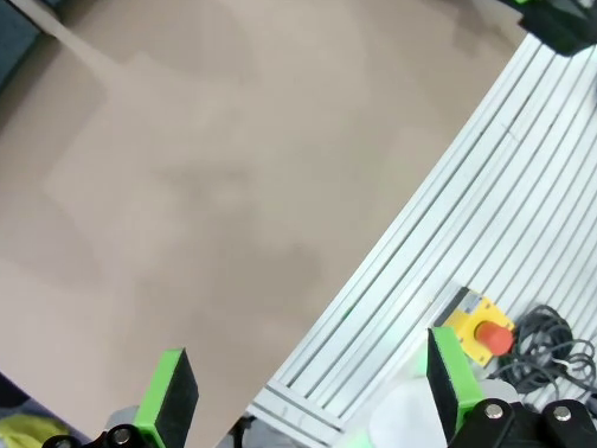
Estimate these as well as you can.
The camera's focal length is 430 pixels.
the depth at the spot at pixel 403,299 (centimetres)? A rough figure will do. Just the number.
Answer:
56
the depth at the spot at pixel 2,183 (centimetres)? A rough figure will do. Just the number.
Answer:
33
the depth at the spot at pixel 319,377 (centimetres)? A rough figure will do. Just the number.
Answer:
55
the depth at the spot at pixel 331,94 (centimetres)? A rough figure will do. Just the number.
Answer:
37
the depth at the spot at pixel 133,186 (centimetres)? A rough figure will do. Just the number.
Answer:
35
